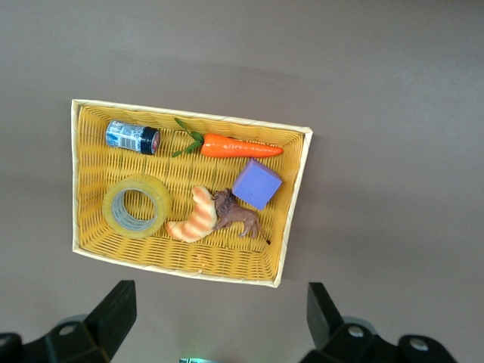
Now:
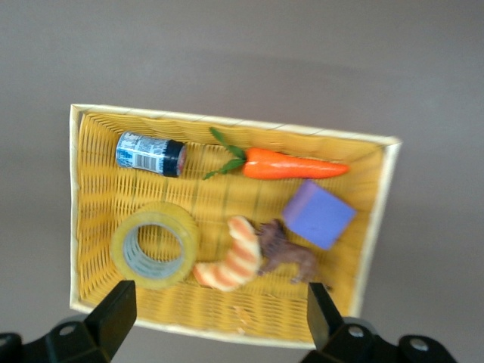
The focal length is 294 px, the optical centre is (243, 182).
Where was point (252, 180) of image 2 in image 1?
[209, 158]
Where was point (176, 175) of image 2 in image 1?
[151, 153]
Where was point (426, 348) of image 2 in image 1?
on the gripper
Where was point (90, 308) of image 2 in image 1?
[87, 254]
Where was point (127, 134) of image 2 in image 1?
[114, 122]
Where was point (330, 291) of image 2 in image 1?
[269, 243]
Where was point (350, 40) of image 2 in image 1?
[284, 52]
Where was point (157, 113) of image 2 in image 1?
[135, 106]
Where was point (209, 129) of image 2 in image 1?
[174, 119]
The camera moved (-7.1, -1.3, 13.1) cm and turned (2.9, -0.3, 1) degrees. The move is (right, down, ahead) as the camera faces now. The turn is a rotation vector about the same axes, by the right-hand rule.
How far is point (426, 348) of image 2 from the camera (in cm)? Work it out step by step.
Match in image 1: it moves with the camera, so can't triangulate
Depth by eye ≈ 9.3 cm
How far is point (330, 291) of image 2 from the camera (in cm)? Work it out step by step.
Match in image 1: (269, 243)
Lens distortion: small
With the camera's turn undone = (269, 243) rotated by (-2.9, 0.3, -1) degrees = (272, 258)
Parallax in x = 272 − 330 = -58 px
Pixels from centre = 272 − 243 = 29 px
Depth = (focal length × move right − pixels from centre × move ahead) / parallax = (294 × (-7.1) − 29 × 13.1) / (-58) = (-2087.4 − 379.9) / (-58) = -2467.3 / (-58) = 42.5 cm
